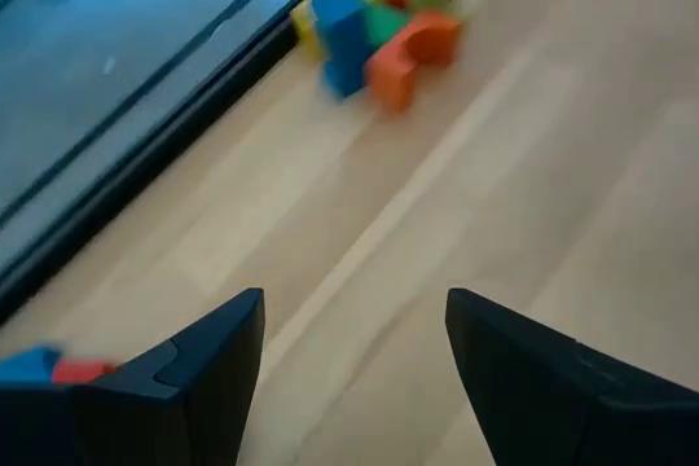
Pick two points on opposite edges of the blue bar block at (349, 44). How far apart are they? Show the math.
Real size: about 2.8 cm
Endpoints: (327, 49), (369, 41)
Size in pixels = sqrt((369 - 327)^2 + (49 - 41)^2) = 43 px
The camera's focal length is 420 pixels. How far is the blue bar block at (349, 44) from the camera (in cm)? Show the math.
Depth = focal length * real size / size in pixels = 420 * 2.8 / 43 = 27.3 cm
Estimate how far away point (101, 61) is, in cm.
181.2
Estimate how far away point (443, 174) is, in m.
0.253
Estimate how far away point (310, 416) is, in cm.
20.6
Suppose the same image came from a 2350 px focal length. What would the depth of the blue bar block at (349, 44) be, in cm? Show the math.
Depth = focal length * real size / size in pixels = 2350 * 2.8 / 43 = 153.0 cm
